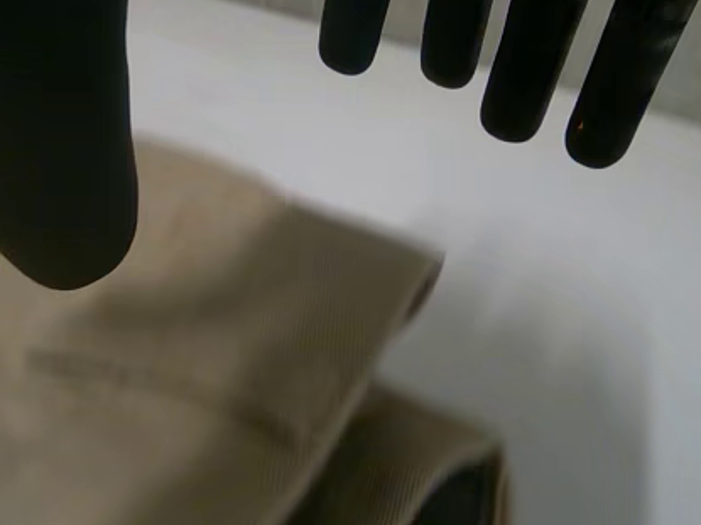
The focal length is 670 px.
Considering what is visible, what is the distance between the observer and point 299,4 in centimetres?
59.6

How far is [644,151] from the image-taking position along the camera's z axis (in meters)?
0.451

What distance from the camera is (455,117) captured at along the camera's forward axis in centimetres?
45.2

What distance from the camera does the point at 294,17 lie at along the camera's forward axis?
0.587 meters

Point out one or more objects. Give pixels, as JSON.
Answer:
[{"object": "shorts", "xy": [46, 443]}]

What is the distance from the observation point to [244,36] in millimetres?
534

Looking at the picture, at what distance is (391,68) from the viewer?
1.685ft

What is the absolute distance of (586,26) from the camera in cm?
50.6
